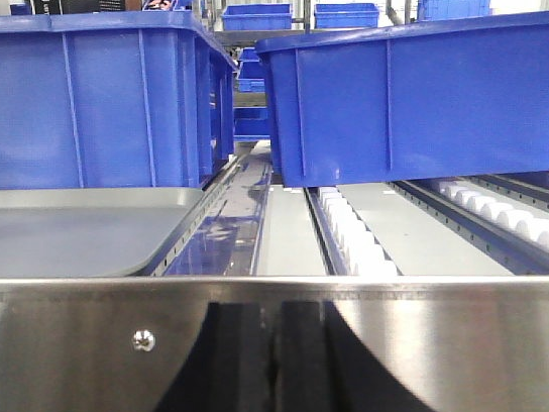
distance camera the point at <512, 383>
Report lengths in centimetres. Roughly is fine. Somewhere near 20 cm.
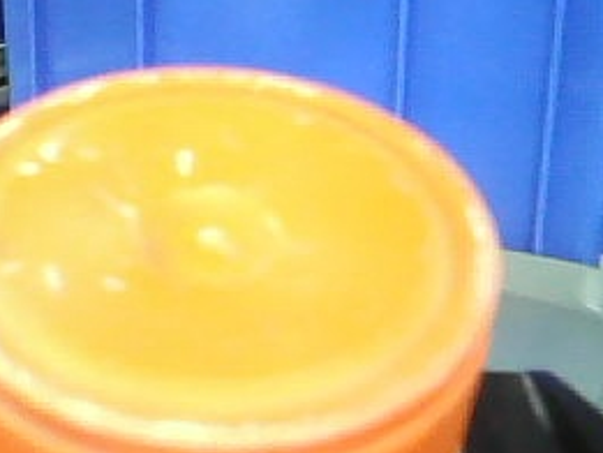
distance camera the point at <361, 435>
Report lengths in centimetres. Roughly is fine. Somewhere near 8 cm.
